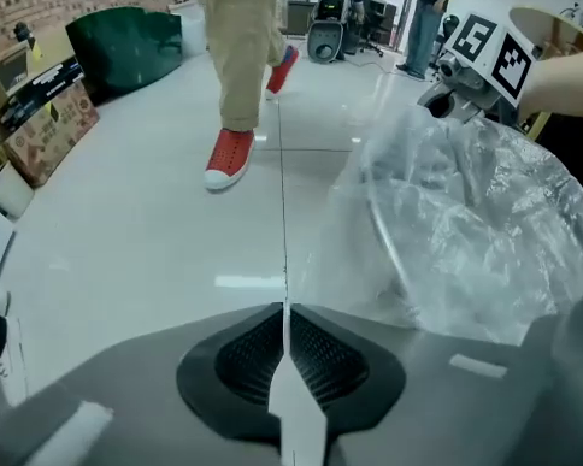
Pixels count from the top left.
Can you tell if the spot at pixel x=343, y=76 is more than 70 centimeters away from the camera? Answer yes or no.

yes

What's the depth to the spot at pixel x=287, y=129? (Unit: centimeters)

roughly 62.3 centimeters

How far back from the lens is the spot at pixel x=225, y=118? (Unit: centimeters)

roughly 43.2 centimeters

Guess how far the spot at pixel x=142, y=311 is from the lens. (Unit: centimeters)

roughly 29.9 centimeters

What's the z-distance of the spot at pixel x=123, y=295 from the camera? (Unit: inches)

roughly 12.0 inches

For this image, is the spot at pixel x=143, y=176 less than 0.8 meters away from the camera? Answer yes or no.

yes

